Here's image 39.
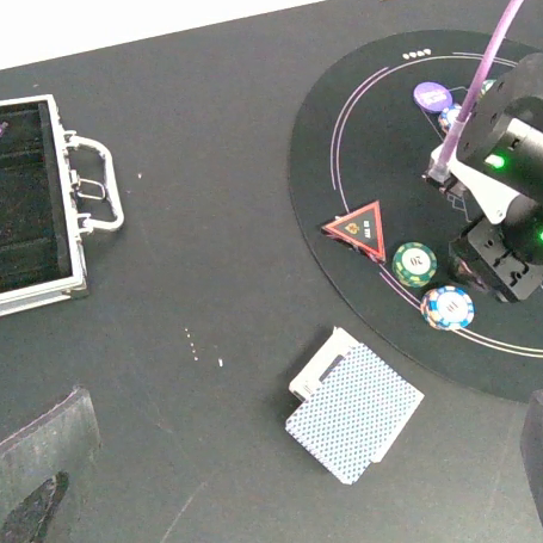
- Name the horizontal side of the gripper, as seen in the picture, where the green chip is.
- right
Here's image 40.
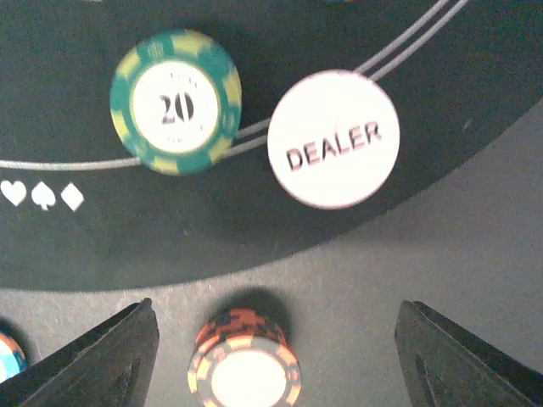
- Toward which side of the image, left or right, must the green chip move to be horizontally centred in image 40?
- right
